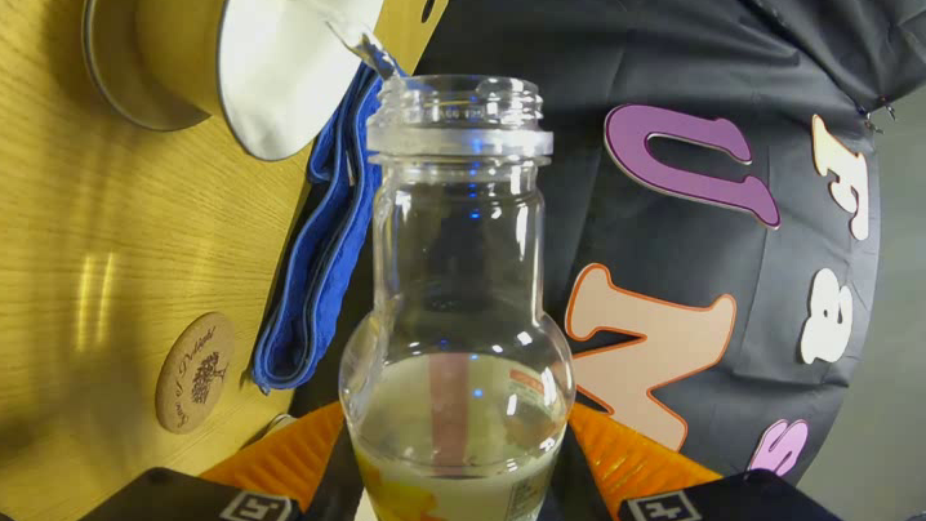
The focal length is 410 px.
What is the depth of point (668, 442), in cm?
52.2
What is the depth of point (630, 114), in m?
0.63
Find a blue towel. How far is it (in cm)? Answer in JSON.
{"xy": [298, 332], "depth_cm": 31.7}
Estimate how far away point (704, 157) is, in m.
0.63
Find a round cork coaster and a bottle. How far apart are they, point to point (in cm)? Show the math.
Round cork coaster: pixel (200, 353), depth ≈ 19.8 cm
Bottle: pixel (458, 390), depth ≈ 8.7 cm
Difference in the image plane ≈ 16.0 cm
Depth difference = 19.8 - 8.7 = 11.1 cm
Distance = √(difference in the image plane² + depth difference²) = √(16.0² + 11.1²) = 19.5 cm
